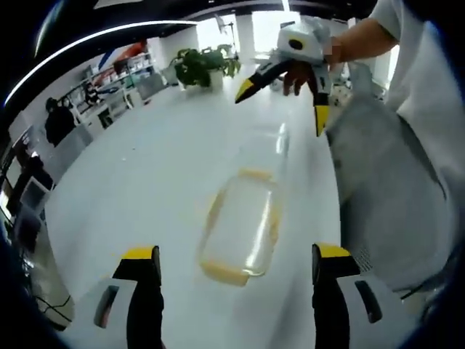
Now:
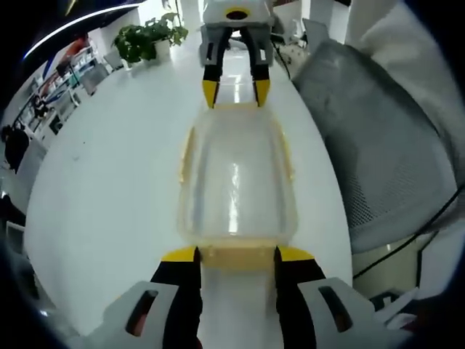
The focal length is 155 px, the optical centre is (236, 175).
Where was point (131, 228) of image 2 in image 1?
[160, 230]
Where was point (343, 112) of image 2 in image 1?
[364, 167]
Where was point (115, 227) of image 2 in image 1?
[147, 225]
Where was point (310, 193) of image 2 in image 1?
[313, 239]
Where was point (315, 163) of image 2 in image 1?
[326, 214]
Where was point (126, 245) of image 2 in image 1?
[152, 241]
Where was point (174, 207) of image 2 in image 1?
[200, 225]
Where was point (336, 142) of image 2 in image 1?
[352, 196]
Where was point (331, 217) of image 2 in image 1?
hidden
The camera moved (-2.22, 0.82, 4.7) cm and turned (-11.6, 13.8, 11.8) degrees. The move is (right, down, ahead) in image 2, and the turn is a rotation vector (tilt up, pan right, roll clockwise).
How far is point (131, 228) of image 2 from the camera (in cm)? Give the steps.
Match in image 1: (160, 230)
Lens distortion: too large to triangulate
Estimated depth ≈ 16.8 cm
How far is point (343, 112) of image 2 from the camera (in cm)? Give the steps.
Match in image 1: (364, 167)
Lens distortion: too large to triangulate
Estimated depth ≈ 22.8 cm
